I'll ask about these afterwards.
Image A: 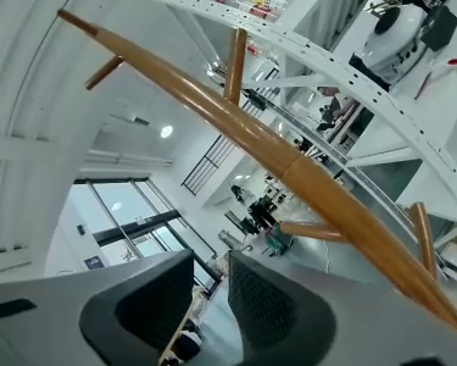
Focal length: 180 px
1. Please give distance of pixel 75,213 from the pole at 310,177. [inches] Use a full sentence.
Pixel 75,213 and the pole at 310,177 sit about 163.9in from each other.
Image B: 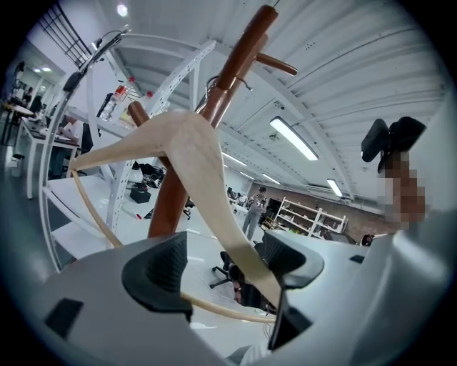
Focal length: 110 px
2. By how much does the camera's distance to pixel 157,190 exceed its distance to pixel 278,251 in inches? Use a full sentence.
Pixel 157,190 is more remote from the camera than pixel 278,251 by 39.2in.
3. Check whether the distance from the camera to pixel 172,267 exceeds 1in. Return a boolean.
true
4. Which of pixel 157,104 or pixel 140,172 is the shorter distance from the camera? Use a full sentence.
Looking at pixel 157,104 and pixel 140,172, the camera sits closer to pixel 157,104.
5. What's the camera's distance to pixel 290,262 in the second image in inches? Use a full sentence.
Pixel 290,262 in the second image lies at roughly 2.6in from the camera.
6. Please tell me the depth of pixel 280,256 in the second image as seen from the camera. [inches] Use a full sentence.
The picture puts pixel 280,256 in the second image at a depth of 3.0in.
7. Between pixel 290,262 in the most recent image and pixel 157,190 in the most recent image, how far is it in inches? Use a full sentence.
Pixel 157,190 in the most recent image and pixel 290,262 in the most recent image sit about 51.6in from each other.
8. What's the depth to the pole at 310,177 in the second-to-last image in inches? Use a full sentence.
The distance from the camera to the pole at 310,177 in the second-to-last image is 5.6in.
